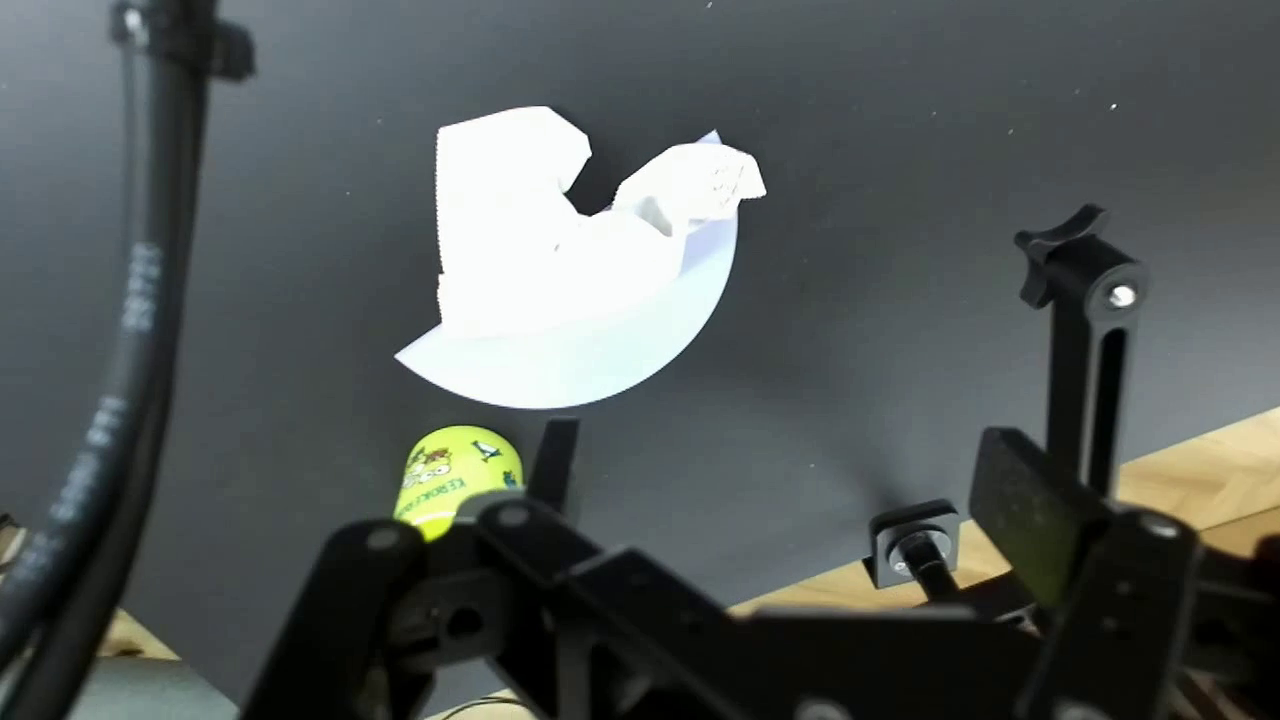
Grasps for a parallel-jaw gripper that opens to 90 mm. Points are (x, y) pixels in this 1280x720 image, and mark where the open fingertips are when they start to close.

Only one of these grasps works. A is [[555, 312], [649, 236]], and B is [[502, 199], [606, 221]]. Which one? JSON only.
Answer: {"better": "B", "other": "misses"}

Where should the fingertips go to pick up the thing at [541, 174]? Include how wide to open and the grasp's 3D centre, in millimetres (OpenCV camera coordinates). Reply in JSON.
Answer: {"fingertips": [[510, 262], [611, 186]], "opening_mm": 79, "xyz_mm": [-51, -85, 449]}

